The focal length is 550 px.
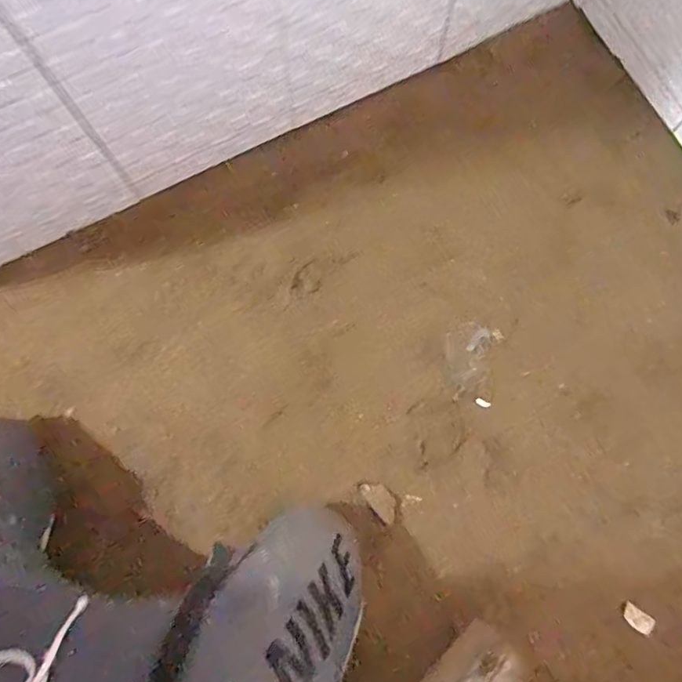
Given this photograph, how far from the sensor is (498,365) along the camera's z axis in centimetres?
79.3

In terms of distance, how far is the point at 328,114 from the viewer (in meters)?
0.858

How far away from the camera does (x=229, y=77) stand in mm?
683

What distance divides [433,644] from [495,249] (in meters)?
0.549

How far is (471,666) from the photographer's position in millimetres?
668

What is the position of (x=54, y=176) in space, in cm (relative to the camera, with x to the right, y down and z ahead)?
(-35.4, -20.3, 69.4)

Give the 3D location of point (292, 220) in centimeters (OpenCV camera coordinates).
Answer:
(-7.3, -18.3, 84.4)

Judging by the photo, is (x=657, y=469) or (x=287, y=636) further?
(x=657, y=469)

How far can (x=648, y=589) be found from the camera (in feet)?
2.418

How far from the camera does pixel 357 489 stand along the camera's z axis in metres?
0.769

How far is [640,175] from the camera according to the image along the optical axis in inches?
33.75

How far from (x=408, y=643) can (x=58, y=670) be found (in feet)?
1.344

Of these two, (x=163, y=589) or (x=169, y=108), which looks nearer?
(x=163, y=589)

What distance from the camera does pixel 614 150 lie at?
2.826 feet

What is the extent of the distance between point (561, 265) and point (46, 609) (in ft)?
2.573

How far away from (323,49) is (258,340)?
39.8 centimetres

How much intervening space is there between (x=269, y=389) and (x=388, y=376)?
0.171m

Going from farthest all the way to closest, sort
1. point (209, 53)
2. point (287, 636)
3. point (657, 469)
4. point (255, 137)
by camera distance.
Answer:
1. point (255, 137)
2. point (657, 469)
3. point (209, 53)
4. point (287, 636)

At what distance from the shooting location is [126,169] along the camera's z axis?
74.7 centimetres

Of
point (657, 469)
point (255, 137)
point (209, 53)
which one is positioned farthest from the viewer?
point (255, 137)

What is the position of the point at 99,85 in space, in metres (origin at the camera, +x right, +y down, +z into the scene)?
(-0.260, -0.275, 0.603)

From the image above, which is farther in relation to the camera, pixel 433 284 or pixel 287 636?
pixel 433 284

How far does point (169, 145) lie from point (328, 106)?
9.80 inches
